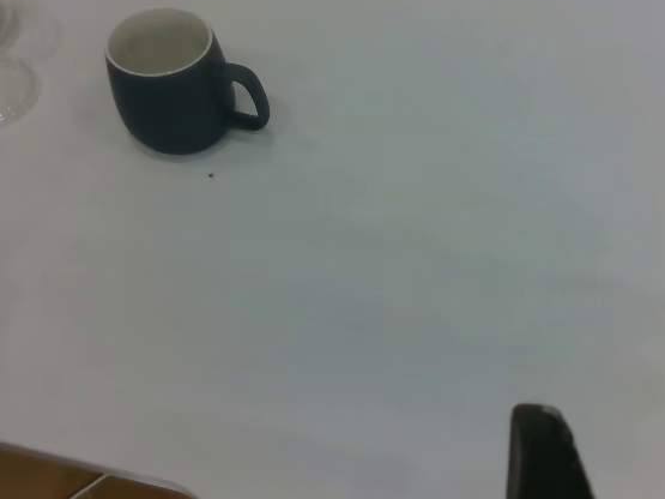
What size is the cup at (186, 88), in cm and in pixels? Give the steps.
Actual size ≈ 10.8 cm
Edge pixels: (158, 9), (207, 146)
Size in pixels = sqrt((207 - 158)^2 + (146 - 9)^2) = 145 px
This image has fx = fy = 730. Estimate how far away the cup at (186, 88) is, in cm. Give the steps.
Depth = focal length * actual size / size in pixels = 730 * 10.8 / 145 = 54.4 cm
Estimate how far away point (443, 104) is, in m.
0.62
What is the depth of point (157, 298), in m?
0.53
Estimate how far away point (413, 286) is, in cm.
52.7
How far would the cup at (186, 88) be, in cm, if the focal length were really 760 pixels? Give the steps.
Depth = focal length * actual size / size in pixels = 760 * 10.8 / 145 = 56.6 cm
